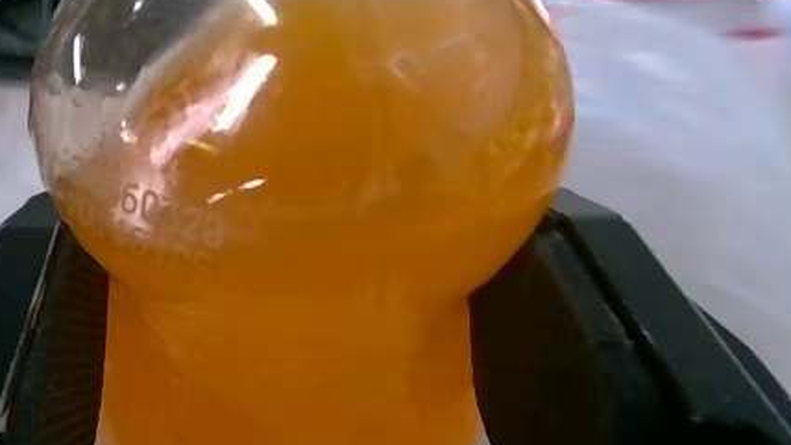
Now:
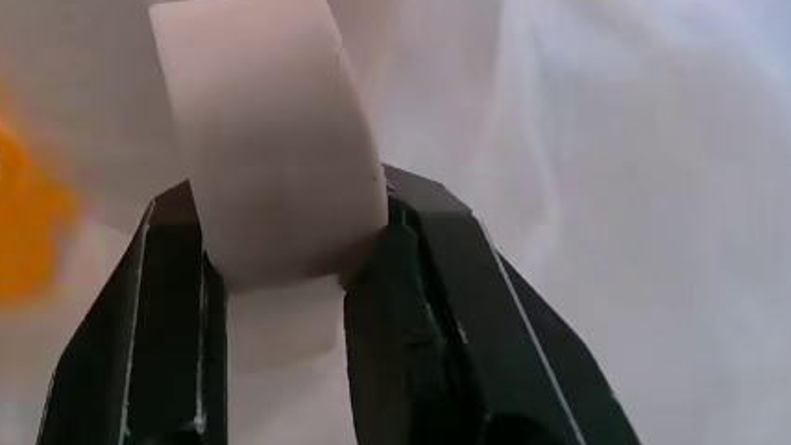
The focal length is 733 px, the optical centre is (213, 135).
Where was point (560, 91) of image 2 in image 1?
hidden
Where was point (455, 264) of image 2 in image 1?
on the gripper
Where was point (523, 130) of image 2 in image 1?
hidden
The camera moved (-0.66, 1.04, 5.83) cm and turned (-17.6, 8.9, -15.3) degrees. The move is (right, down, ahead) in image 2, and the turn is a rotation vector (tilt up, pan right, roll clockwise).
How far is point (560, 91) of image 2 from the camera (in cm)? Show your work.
Same point in image 1: hidden, so can't triangulate
Depth ≈ 21.8 cm
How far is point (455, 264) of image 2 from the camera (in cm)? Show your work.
Same point in image 1: it moves with the camera, so can't triangulate
Depth ≈ 6.7 cm
